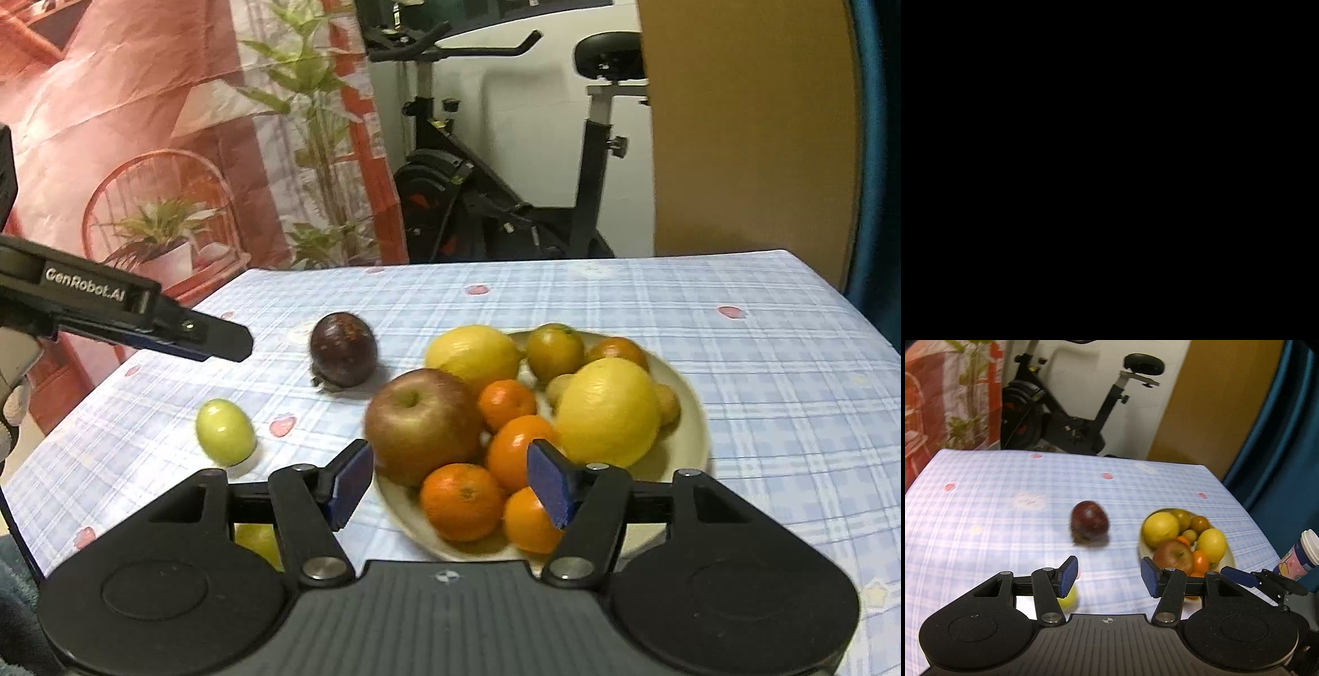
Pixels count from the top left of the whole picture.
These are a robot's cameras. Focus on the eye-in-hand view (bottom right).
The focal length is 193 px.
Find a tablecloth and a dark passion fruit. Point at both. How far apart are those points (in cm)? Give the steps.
Tablecloth: at (982, 521), depth ≈ 26.1 cm
Dark passion fruit: at (1089, 520), depth ≈ 25.4 cm
Offset in the image plane ≈ 17.5 cm
Depth offset = 26.1 − 25.4 = 0.7 cm
Total distance = √(offset in the image plane² + depth offset²) = √(17.5² + 0.7²) = 17.5 cm
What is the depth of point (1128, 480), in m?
0.439
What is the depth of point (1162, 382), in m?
0.945
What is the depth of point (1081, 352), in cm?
87.6
